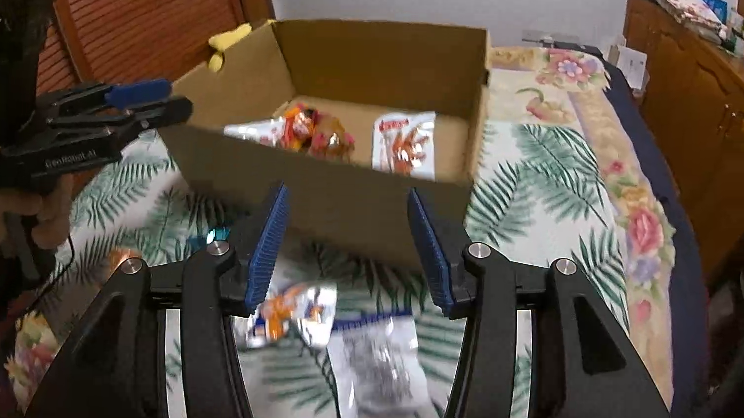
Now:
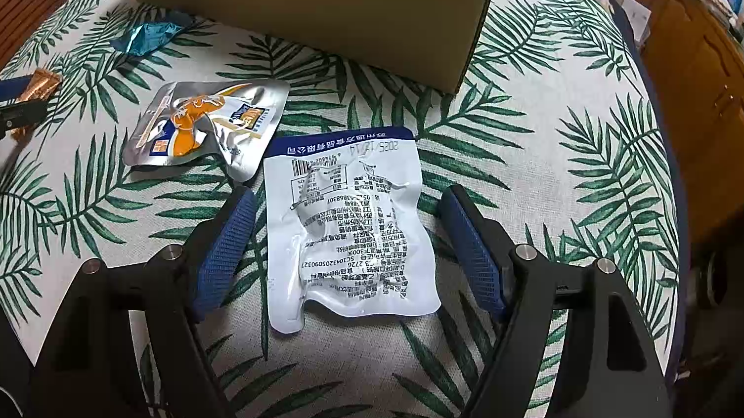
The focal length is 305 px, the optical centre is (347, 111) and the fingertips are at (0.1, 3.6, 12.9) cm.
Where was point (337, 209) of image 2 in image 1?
[373, 364]
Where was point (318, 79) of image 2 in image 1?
[354, 278]
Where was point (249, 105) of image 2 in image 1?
[313, 304]
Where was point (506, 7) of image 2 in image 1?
[491, 178]
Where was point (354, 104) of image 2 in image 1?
[380, 297]
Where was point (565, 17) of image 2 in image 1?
[542, 168]
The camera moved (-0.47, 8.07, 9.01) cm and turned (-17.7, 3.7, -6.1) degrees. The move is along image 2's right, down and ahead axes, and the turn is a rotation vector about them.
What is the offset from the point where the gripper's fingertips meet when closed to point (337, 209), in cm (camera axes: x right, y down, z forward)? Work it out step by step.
Match in image 1: (373, 364)
Lens distortion: too large to triangulate
Estimated depth ≈ 10.7 cm
Right of the camera ≈ -0.4 cm
Down from the camera ≈ 3.6 cm
From the fingertips = (right, down, depth) - fingertips = (-0.4, 3.6, 10.7) - (0.1, 3.6, 12.9) = (-0.5, 0.0, -2.2) cm
If I closed now, would that point be between the fingertips? yes
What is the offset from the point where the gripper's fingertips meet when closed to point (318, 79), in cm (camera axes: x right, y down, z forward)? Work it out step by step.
Match in image 1: (354, 278)
Lens distortion: too large to triangulate
Estimated depth ≈ 16.6 cm
Right of the camera = (x - centre x) · depth / focal length = (318 - 347) · 16.6 / 305 = -1.6 cm
Down from the camera = (y - centre y) · depth / focal length = (79 - 111) · 16.6 / 305 = -1.7 cm
From the fingertips = (right, down, depth) - fingertips = (-1.6, -1.7, 16.6) - (0.1, 3.6, 12.9) = (-1.7, -5.3, 3.7) cm
If I closed now, would that point be between the fingertips? no
